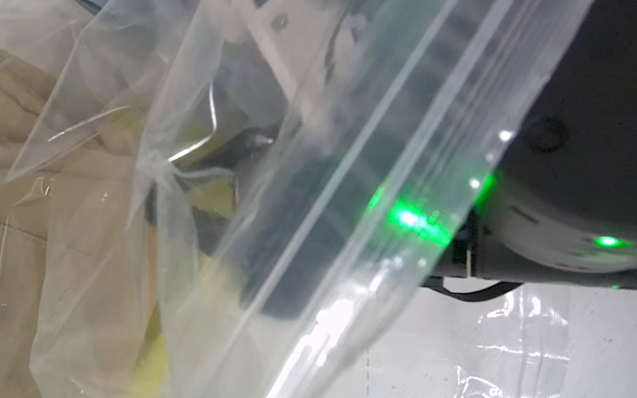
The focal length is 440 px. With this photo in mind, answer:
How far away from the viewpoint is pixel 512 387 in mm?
331

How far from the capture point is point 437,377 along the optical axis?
1.070 feet

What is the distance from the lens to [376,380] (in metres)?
0.32

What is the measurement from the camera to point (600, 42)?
3.37 inches

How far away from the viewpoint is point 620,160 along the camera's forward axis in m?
0.08

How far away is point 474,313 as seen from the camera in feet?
1.10

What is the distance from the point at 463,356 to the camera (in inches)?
13.00

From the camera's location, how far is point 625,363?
341 millimetres

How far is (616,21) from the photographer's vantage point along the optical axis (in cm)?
8.6
